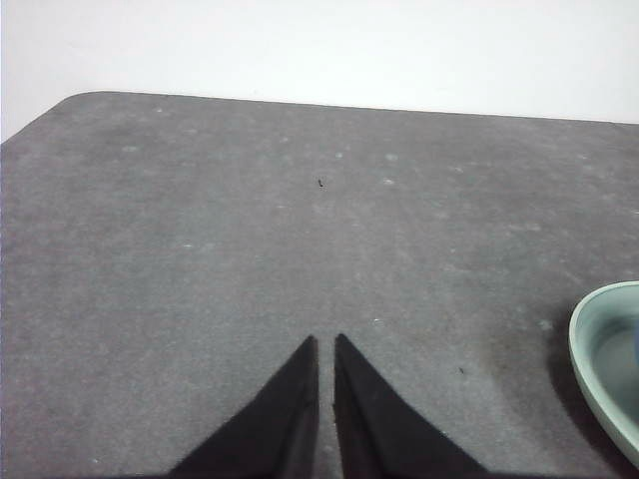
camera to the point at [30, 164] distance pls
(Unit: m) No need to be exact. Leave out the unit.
0.46
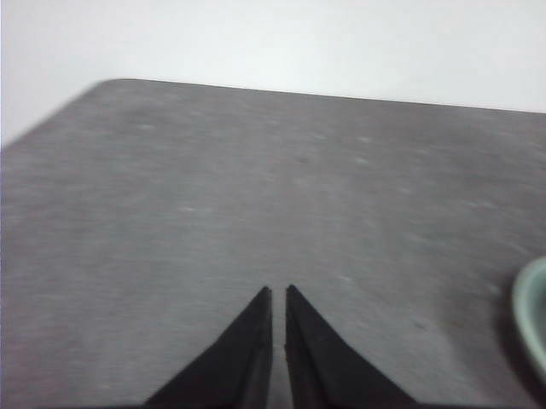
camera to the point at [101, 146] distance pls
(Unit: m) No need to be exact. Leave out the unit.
0.47
